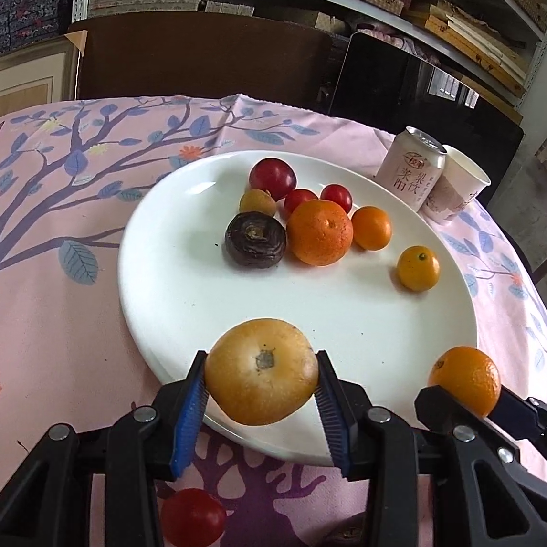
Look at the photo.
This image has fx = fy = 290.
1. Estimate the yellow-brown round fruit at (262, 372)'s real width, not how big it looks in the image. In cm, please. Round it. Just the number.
4
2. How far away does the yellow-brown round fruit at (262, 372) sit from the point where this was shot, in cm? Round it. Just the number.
10
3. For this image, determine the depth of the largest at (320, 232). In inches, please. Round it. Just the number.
7
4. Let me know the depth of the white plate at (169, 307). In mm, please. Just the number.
163
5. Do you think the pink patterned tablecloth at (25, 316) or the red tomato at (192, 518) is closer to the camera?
red tomato
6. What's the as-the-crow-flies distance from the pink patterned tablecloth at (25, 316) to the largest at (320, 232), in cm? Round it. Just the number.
20
